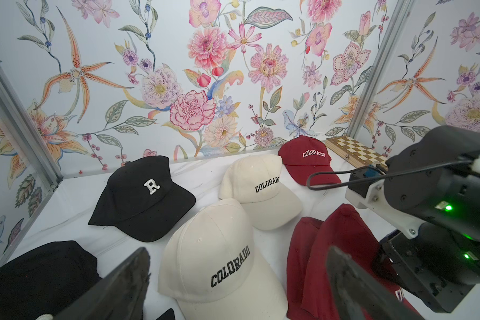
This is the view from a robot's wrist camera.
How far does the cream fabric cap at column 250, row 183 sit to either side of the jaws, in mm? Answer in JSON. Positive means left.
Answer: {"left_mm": -32}
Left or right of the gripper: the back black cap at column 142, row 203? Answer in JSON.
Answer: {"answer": "left"}
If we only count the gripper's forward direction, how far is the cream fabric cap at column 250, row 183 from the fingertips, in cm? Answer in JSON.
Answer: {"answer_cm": 33.0}
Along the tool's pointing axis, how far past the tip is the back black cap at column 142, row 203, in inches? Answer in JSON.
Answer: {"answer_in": 10.7}
